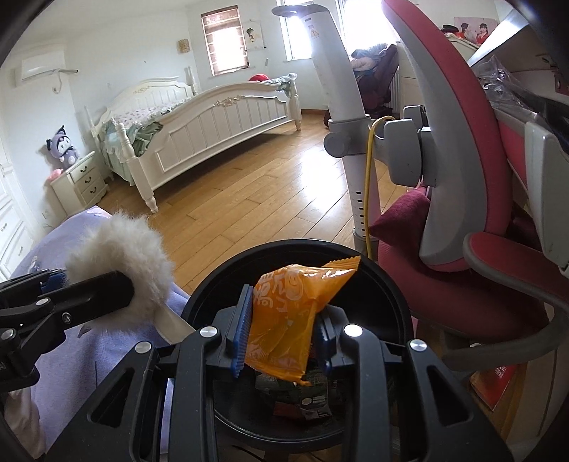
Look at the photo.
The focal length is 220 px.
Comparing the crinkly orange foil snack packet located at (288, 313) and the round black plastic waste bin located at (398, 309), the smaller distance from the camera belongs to the crinkly orange foil snack packet.
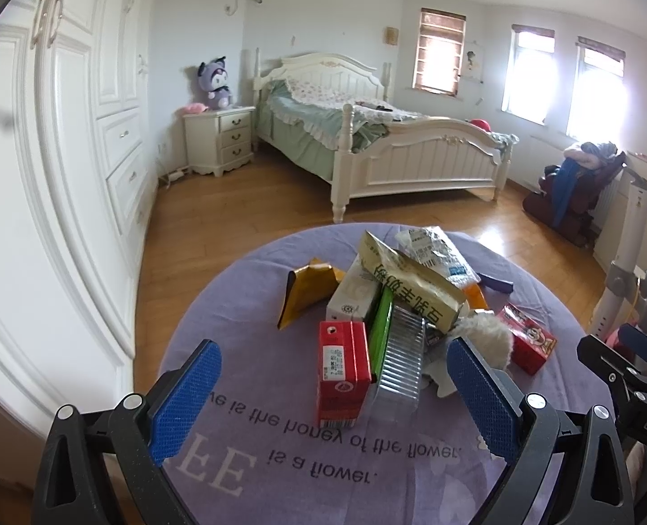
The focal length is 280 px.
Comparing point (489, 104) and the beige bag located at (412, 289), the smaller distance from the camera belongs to the beige bag located at (412, 289).
